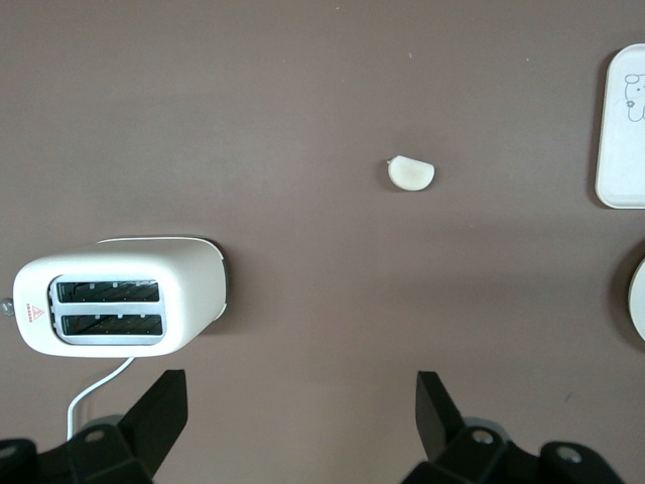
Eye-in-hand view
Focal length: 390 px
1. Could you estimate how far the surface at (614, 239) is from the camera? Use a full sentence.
From the lens, the surface at (614, 239) is about 57.4 cm away.
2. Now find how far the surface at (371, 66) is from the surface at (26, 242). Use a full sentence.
The real-world distance between the surface at (26, 242) and the surface at (371, 66) is approximately 61.7 cm.
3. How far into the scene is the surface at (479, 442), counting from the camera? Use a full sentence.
Relative to the camera, the surface at (479, 442) sits at a depth of 10.2 cm.
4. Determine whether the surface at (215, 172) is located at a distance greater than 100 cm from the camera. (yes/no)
no
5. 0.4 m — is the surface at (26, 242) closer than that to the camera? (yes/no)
no
